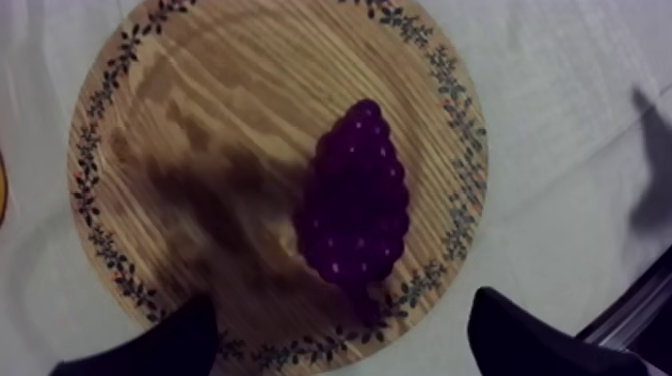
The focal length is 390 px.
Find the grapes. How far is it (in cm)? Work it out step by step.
Position in the image: (357, 195)
Opposite edges: (334, 283), (383, 118)
Size in pixels = sqrt((383 - 334)^2 + (283 - 118)^2) = 172 px
Real size ≈ 12.5 cm
Distance from the camera = focal length * real size / size in pixels = 390 * 12.5 / 172 = 28.3 cm
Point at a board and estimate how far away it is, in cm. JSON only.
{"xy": [220, 89], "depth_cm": 27.5}
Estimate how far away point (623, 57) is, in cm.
28.0
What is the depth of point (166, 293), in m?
0.280
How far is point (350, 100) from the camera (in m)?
0.278
